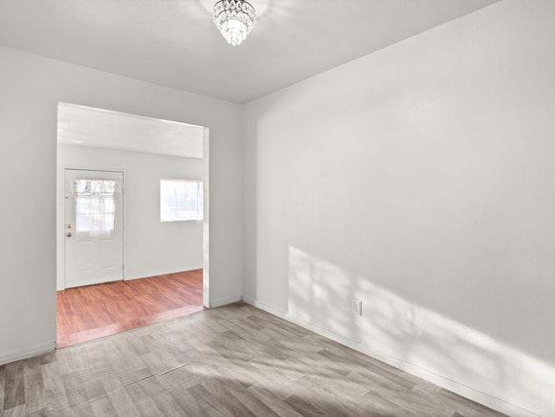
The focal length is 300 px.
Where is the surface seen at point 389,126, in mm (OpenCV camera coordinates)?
(961, -703, 2595)

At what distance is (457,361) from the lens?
2182mm

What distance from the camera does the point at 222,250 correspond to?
4.05m

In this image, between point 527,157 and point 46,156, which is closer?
point 527,157

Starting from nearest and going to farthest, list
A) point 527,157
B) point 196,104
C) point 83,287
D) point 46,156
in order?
1. point 527,157
2. point 46,156
3. point 196,104
4. point 83,287

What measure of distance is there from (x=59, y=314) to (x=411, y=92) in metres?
4.77

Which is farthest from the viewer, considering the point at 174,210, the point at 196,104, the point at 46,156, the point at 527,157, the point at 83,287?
the point at 174,210

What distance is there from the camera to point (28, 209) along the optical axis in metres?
2.71

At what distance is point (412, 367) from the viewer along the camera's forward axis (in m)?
2.43

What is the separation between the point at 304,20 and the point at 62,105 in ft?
8.00

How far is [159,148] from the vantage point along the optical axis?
5656 mm

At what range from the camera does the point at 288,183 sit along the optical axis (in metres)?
3.56

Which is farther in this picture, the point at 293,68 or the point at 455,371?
the point at 293,68

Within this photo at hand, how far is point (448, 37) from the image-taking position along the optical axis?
2252 millimetres

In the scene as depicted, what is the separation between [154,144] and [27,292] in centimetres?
312

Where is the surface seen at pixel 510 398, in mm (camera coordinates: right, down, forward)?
(1506, 1229, 1959)

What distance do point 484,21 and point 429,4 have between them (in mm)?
406

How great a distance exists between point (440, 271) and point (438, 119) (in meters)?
1.15

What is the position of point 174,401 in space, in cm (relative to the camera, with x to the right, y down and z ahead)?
(-72, 134, 210)

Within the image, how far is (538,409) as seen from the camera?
185 centimetres

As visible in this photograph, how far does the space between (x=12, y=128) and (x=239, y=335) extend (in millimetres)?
2823

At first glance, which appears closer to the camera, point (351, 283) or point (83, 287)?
point (351, 283)

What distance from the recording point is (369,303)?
8.97 ft
